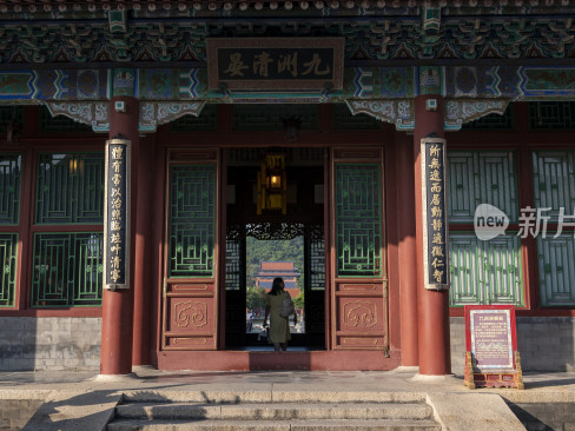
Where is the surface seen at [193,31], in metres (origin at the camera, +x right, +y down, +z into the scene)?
(-1.22, -2.39, 8.12)

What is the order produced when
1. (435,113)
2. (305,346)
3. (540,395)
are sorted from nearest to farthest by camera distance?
(540,395) → (435,113) → (305,346)

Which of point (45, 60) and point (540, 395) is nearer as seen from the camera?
point (540, 395)

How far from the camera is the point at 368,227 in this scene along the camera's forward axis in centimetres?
962

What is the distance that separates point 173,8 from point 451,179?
4.86 m

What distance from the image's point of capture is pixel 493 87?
337 inches

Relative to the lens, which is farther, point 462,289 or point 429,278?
point 462,289

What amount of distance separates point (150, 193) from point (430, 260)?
13.8ft

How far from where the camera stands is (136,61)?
331 inches

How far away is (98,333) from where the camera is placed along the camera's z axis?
9.21 meters

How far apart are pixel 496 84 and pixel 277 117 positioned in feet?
10.6

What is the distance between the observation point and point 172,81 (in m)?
8.48

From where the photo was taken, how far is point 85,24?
25.7 feet

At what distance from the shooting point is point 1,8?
293 inches

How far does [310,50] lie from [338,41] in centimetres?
38

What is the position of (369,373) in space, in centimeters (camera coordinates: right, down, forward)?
(115, 223, 886)

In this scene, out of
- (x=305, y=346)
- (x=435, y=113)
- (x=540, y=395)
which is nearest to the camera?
(x=540, y=395)

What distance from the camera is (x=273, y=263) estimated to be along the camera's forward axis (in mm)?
48024

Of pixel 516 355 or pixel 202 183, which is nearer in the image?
pixel 516 355

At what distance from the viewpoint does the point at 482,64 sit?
8.52m

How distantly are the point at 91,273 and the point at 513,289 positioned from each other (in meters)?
6.33

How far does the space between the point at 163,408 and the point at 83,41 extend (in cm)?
484

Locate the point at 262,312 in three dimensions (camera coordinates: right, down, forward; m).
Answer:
(-1.70, 6.48, 41.81)
